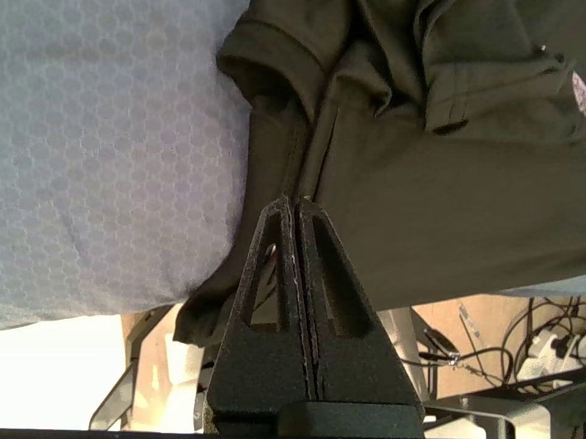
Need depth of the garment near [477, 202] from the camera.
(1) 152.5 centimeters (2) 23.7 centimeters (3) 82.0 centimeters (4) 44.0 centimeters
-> 2
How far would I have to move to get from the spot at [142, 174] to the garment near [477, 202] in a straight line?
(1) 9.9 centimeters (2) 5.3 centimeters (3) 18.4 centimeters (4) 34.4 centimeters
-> 3
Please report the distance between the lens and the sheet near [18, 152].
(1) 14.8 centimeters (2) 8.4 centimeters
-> 1
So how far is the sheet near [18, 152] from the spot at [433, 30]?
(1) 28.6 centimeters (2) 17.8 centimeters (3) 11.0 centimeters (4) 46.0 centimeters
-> 2
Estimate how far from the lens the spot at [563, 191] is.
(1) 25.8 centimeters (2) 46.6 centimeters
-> 1
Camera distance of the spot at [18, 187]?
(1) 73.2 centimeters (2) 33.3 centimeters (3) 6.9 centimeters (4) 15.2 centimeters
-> 4
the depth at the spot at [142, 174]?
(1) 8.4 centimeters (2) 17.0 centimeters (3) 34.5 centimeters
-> 2
